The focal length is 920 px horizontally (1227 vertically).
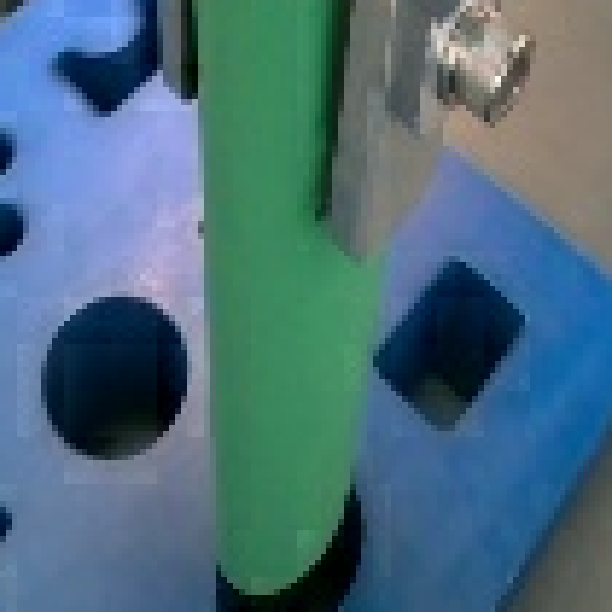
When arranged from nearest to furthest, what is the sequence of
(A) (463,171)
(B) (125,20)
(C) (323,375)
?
(C) (323,375), (A) (463,171), (B) (125,20)

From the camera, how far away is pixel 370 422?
26.0 centimetres

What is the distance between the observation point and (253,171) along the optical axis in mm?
135

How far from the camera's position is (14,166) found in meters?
0.298

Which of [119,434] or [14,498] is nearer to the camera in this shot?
[14,498]

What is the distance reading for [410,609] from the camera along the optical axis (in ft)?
0.776

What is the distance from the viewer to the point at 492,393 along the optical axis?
0.267 metres

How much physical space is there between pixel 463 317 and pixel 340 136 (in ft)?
0.602

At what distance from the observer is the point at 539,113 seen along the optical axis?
390mm

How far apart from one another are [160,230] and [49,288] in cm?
3.7

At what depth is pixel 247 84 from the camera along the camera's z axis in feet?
0.410

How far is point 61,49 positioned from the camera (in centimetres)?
32.4

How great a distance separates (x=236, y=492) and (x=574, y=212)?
0.212 meters

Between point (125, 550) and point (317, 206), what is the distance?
12.5 centimetres

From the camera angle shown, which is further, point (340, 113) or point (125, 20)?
point (125, 20)

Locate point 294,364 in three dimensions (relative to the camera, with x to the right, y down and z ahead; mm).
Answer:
(-2, 8, 166)

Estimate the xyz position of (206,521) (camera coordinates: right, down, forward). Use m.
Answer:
(-0.027, 0.043, 0.245)

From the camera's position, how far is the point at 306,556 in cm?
22.1

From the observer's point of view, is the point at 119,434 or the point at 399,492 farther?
the point at 119,434

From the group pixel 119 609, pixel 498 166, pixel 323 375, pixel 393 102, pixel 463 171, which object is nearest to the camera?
pixel 393 102

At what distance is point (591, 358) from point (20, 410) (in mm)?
166

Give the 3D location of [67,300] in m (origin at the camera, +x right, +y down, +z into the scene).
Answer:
(-0.073, -0.001, 0.274)

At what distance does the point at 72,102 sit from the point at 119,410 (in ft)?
0.270
